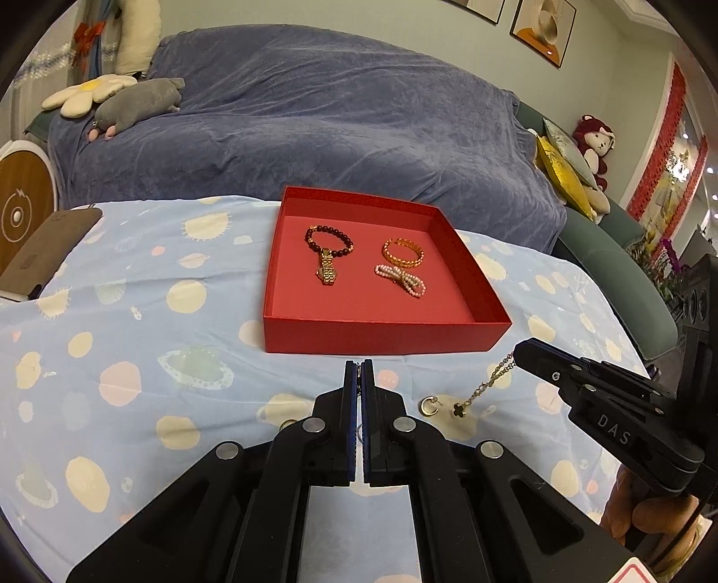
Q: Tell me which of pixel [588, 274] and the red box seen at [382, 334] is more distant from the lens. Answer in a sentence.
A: Pixel [588, 274], it's more distant.
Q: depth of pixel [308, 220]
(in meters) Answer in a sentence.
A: It's about 0.389 m away.
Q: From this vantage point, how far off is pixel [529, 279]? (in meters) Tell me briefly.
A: About 0.442 m from the camera.
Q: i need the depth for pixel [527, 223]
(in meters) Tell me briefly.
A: Approximately 0.967 m.
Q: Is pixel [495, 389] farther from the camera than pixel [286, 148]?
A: No
